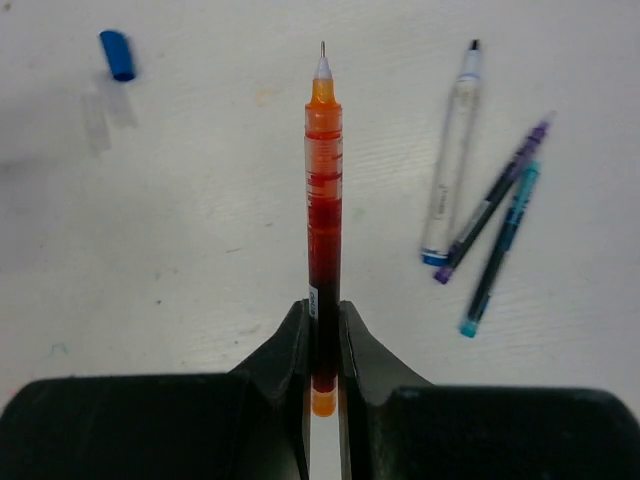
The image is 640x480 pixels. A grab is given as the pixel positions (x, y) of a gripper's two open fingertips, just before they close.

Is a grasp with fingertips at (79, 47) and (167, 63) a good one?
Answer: Yes

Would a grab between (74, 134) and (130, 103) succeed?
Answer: No

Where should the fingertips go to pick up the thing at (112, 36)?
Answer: [[99, 65], [146, 48]]

